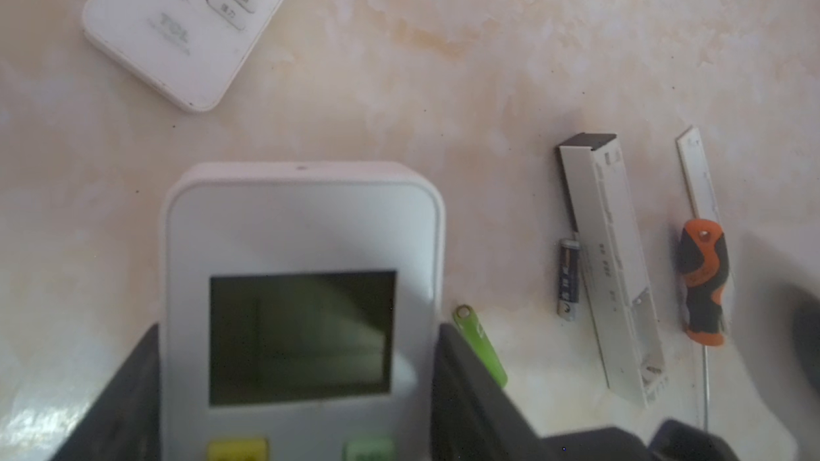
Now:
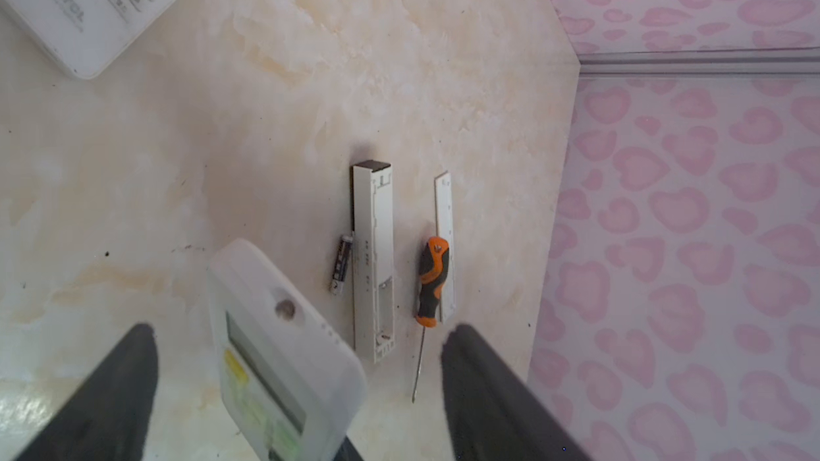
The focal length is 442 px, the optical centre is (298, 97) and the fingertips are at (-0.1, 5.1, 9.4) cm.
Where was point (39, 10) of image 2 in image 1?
[136, 41]
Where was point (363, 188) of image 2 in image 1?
[581, 174]
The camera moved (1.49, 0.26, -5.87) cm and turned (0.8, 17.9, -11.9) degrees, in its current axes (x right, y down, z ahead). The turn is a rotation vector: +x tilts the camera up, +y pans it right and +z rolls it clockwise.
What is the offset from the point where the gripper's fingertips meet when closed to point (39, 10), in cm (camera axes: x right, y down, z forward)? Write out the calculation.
Match in image 1: (136, 41)
Lens distortion: small
With the camera's turn undone = (136, 41) rotated by (-0.8, -17.9, 11.9) degrees = (-27, -17)
Disparity in x = -27 - 39 = -66 px
Pixels from centre = -27 - 298 = -325 px
Depth = (focal length * move right - pixels from centre * move ahead) / disparity = (442 * 1.49 - (-325) * (-5.87)) / (-66) = (658.58 - 1907.75) / (-66) = -1249.17 / (-66) = 18.9 cm
Right of the camera ~ -11.1 cm
Down from the camera ~ -3.5 cm
From the fingertips = (right, down, depth) - fingertips = (-11.1, -3.5, 18.9) - (-0.1, 5.1, 9.4) = (-11.0, -8.6, 9.5) cm
Is that point where the fingertips would close? no
